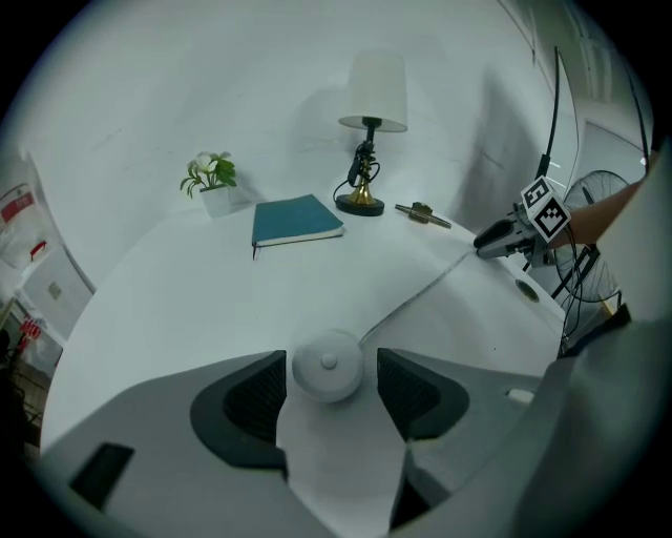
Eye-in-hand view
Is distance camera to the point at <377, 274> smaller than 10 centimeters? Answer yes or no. No
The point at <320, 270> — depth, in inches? 8.0
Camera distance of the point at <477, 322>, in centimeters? 15.1
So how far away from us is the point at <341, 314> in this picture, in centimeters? 15.4
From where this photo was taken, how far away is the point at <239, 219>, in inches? 12.5
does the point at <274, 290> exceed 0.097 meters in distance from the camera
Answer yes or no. Yes
